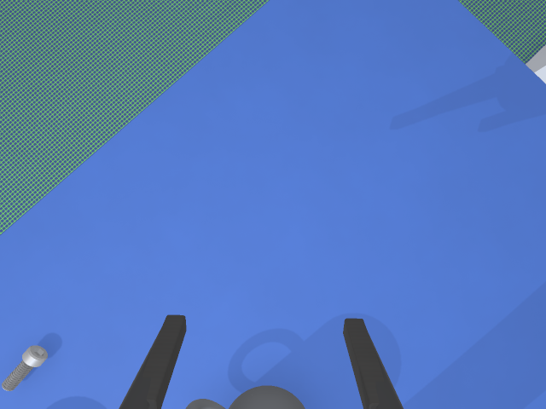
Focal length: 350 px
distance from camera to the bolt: 31.1 cm
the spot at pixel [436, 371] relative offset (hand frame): right by 15.9 cm, then down by 16.2 cm, then forward by 12.4 cm
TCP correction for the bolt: left by 21.8 cm, then down by 14.3 cm
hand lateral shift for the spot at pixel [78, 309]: left by 18.2 cm
